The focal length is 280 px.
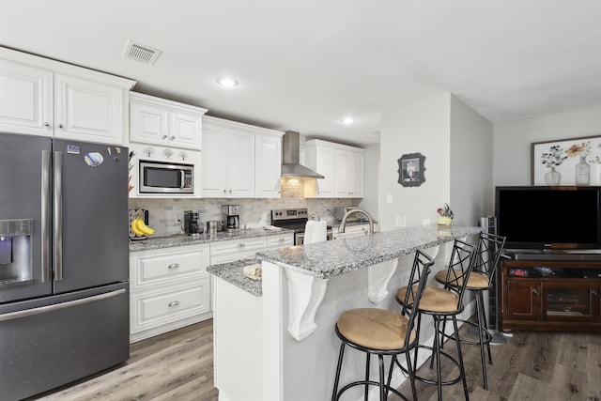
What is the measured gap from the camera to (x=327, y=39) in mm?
1877

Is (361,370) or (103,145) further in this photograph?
(103,145)

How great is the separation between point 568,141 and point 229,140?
4173 mm

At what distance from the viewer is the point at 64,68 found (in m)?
2.15

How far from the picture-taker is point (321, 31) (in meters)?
1.78

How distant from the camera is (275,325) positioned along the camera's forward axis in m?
1.25

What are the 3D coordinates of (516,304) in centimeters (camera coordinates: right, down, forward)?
(217, 105, 283)

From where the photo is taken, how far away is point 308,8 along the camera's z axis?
1576mm

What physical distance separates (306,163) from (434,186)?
2326mm

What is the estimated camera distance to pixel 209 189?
338 cm

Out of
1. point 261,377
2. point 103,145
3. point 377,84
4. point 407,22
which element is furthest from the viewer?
point 377,84

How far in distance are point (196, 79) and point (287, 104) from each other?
1033mm

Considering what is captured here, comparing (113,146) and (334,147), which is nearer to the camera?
(113,146)

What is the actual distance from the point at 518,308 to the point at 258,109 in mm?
3504

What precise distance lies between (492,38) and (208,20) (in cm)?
184

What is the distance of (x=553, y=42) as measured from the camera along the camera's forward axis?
6.29 feet

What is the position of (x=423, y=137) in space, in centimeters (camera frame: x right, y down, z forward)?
(133, -68, 305)

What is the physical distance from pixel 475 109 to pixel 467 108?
241 mm

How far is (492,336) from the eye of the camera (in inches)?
105

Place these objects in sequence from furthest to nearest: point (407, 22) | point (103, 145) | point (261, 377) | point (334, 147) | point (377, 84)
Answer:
point (334, 147) > point (377, 84) > point (103, 145) > point (407, 22) > point (261, 377)

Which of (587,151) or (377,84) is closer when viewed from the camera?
(377,84)

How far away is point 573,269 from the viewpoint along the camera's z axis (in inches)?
110

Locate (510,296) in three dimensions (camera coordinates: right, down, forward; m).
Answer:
(2.12, 0.97, 2.84)
